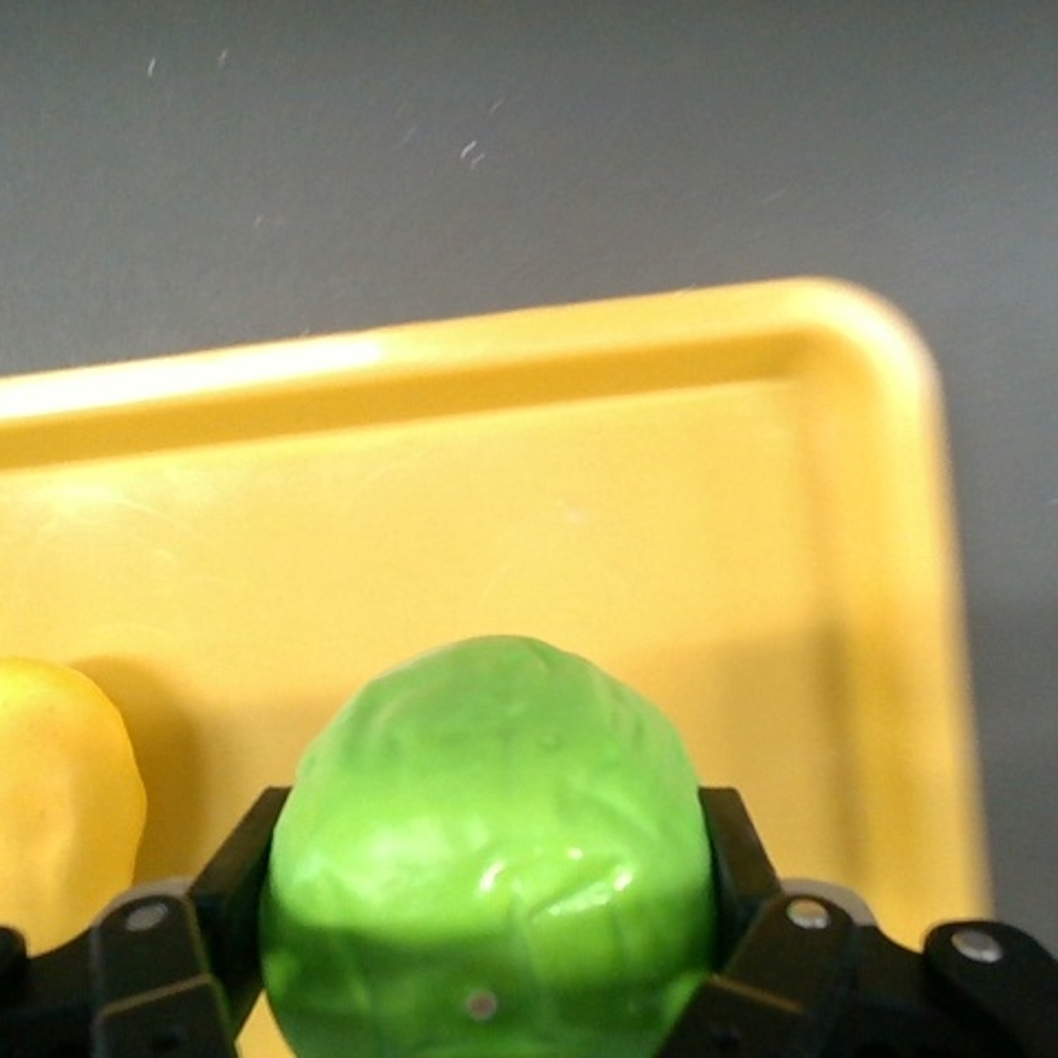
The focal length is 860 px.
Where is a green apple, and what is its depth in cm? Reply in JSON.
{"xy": [486, 858], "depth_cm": 11.2}
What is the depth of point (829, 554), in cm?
26.2
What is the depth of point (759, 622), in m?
0.264
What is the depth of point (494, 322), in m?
0.240
